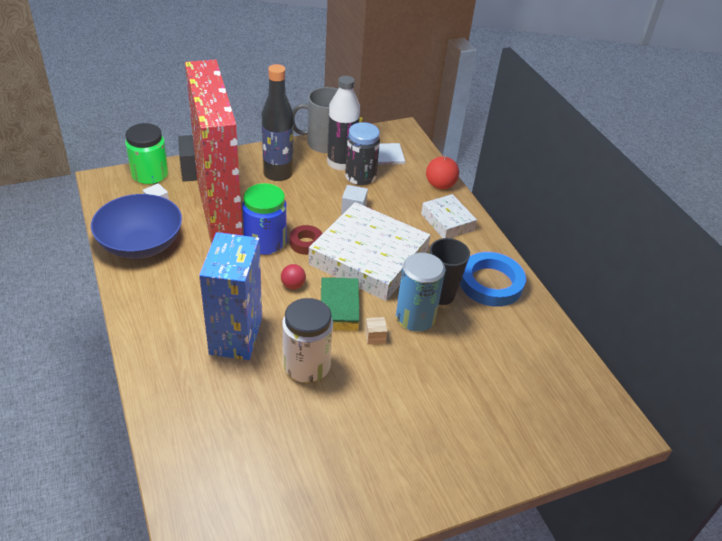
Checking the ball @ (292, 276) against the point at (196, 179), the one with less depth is the ball @ (292, 276).
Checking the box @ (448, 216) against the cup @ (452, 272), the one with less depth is the cup.
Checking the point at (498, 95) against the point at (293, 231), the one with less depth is the point at (293, 231).
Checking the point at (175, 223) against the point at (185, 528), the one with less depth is the point at (185, 528).
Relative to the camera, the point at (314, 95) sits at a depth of 1.5 m.
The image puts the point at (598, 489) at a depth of 1.7 m.
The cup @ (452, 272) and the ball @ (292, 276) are 0.3 m apart.
